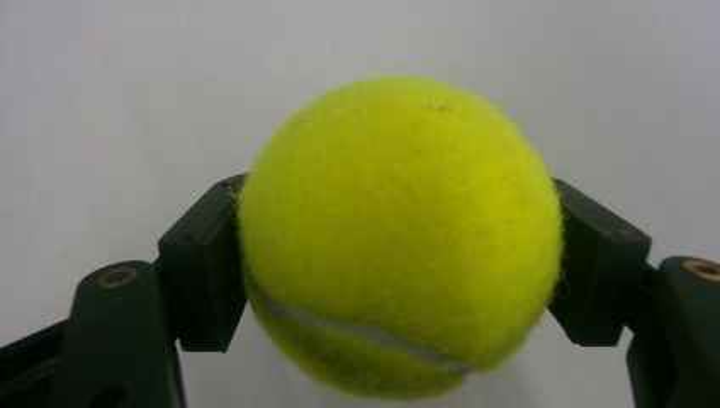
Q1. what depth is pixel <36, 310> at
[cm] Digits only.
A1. 15.7

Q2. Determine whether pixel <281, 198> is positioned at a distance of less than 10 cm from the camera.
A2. Yes.

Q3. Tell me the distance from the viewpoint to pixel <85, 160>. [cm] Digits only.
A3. 16.5

